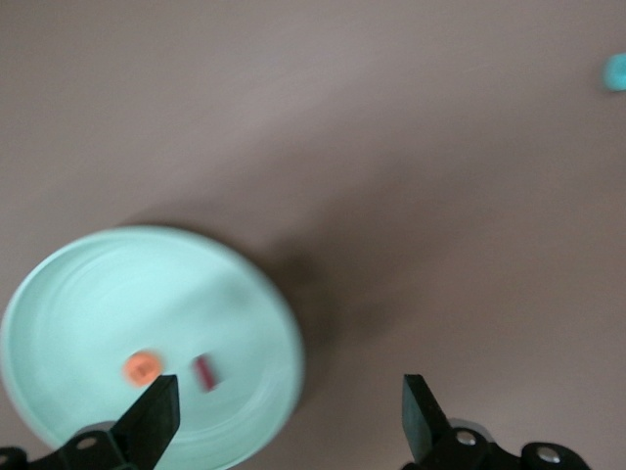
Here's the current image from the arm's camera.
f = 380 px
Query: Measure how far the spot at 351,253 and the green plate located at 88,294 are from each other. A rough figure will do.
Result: About 19 centimeters apart.
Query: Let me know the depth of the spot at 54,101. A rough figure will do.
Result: Maybe 23 centimeters.
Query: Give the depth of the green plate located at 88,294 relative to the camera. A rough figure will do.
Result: About 26 centimeters.
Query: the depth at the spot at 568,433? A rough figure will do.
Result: Depth: 32 centimeters.
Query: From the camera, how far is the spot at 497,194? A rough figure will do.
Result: Roughly 26 centimeters.
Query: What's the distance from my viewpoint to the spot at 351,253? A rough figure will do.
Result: The depth is 27 centimeters.
